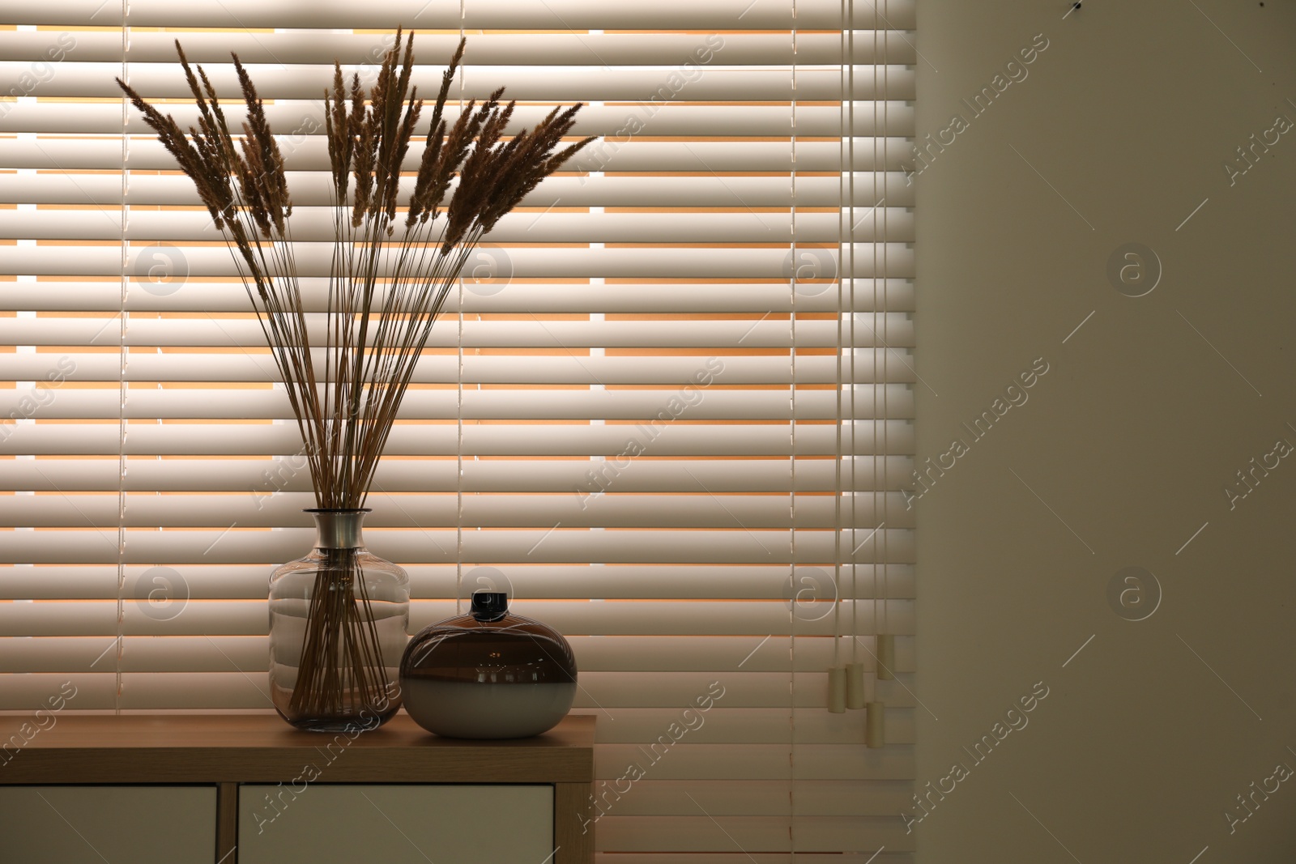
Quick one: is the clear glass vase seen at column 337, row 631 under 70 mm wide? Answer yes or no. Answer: No
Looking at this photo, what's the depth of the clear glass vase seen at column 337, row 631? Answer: Approximately 131.0 cm.
